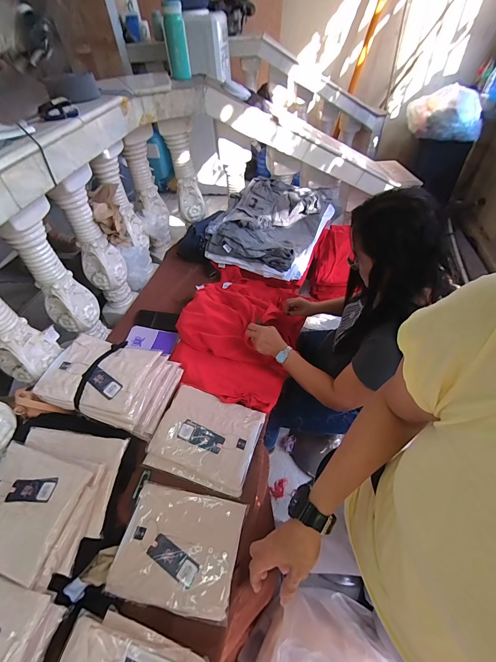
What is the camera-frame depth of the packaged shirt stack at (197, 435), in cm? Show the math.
Edge pixels: (158, 424), (252, 458)
Actual size parallel to the image plane ~ 26.7 cm
Apparent size = sqrt((252 - 158)**2 + (458 - 424)**2) = 100 px
Focal length ~ 310 px
Distance from the camera = focal length * actual size / apparent size = 310 * 26.7 / 100 = 82.8 cm
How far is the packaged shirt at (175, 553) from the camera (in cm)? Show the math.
Edge pixels: (120, 541), (234, 565)
Actual size parallel to the image plane ~ 25.6 cm
Apparent size = sqrt((234 - 120)**2 + (565 - 541)**2) = 116 px
Distance from the camera = focal length * actual size / apparent size = 310 * 25.6 / 116 = 68.4 cm
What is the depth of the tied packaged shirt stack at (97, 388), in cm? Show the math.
Edge pixels: (51, 363), (166, 407)
Actual size parallel to the image plane ~ 34.7 cm
Apparent size = sqrt((166 - 51)**2 + (407 - 363)**2) = 123 px
Distance from the camera = focal length * actual size / apparent size = 310 * 34.7 / 123 = 87.5 cm
